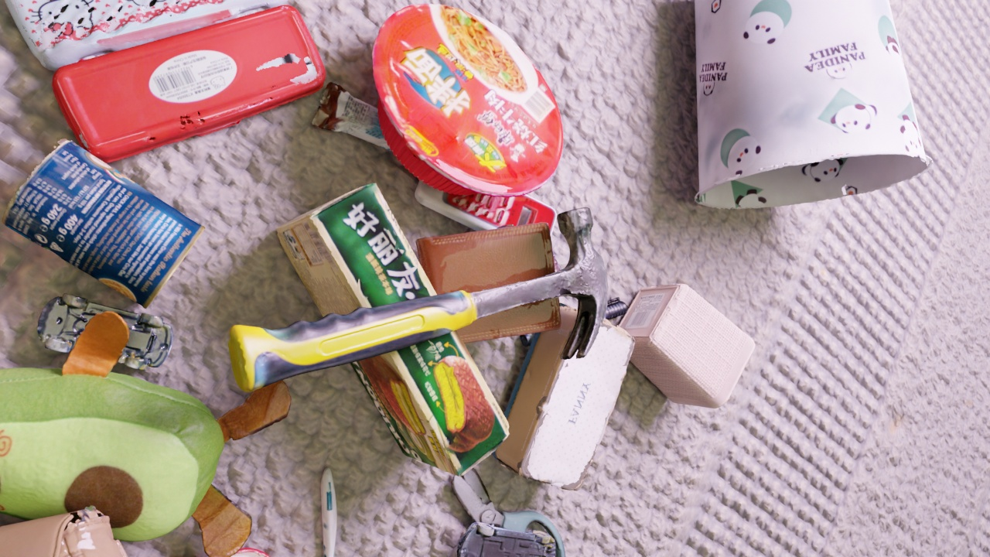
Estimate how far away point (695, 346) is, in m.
0.71
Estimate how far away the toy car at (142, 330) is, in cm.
53.5
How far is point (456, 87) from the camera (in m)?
0.60
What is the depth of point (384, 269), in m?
0.56
